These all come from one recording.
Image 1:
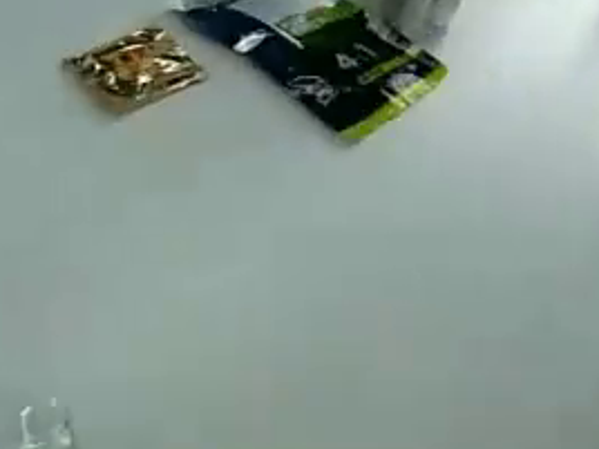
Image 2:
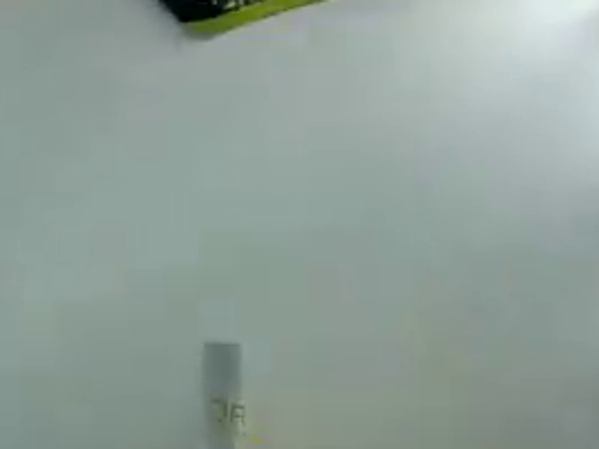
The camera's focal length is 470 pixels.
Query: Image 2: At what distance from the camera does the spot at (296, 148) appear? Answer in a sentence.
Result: From the lens, the spot at (296, 148) is about 17.2 cm away.
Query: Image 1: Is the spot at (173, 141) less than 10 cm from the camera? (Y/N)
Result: N
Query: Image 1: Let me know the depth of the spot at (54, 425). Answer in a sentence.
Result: The spot at (54, 425) sits 13.1 cm from the camera.
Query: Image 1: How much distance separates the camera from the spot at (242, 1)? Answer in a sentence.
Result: The spot at (242, 1) sits 28.6 cm from the camera.
